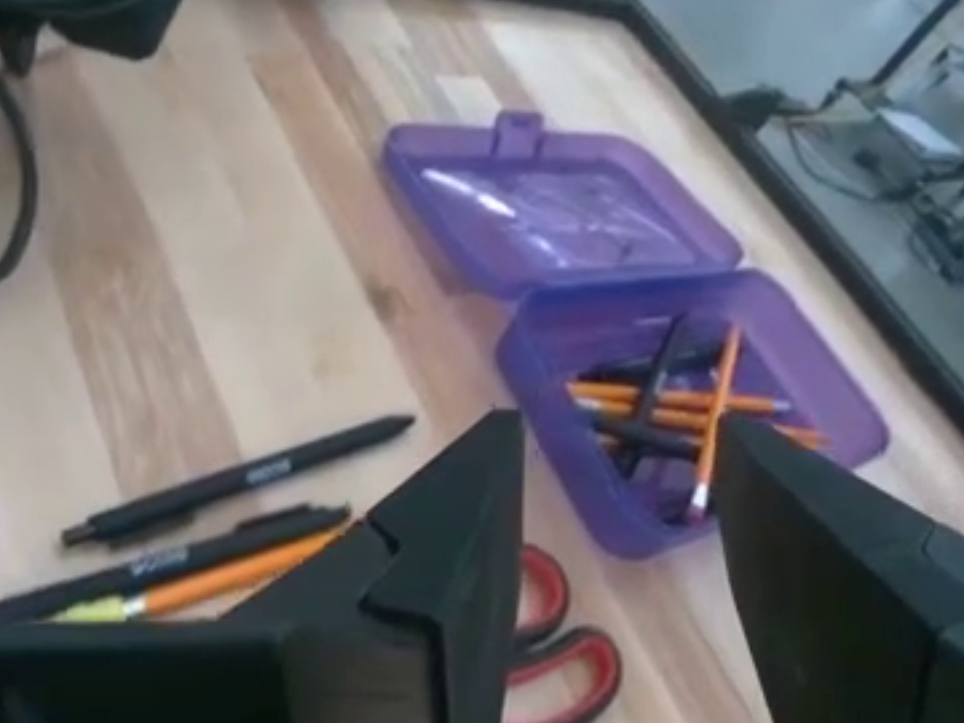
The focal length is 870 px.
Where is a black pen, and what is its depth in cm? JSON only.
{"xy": [167, 507], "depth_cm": 30.4}
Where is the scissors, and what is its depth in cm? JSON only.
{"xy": [547, 646], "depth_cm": 34.4}
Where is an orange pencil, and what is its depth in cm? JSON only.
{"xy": [732, 344], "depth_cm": 52.0}
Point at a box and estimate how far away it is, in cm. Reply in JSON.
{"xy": [558, 218], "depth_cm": 54.9}
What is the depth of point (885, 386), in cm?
61.0
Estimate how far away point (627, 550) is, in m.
0.384
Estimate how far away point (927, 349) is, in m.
0.639
